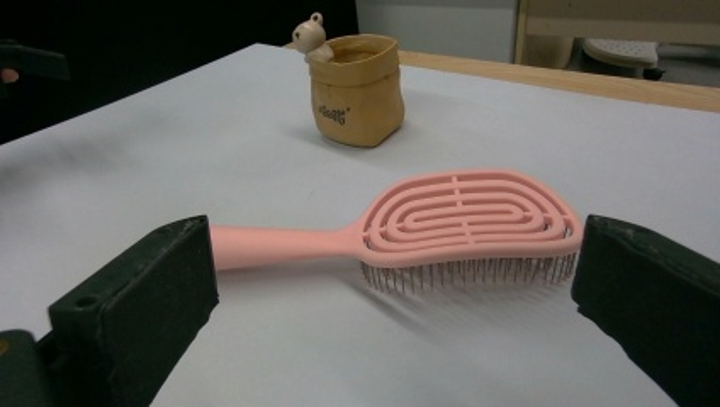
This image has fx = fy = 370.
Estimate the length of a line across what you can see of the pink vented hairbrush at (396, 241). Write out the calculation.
Physical size ≈ 6.0 cm
Endpoints: (393, 187), (400, 290)
Size in the image = √((400 − 393)² + (290 − 187)²) = 103 px
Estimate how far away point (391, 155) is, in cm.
31.0
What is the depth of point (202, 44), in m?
1.061
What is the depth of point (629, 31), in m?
1.148
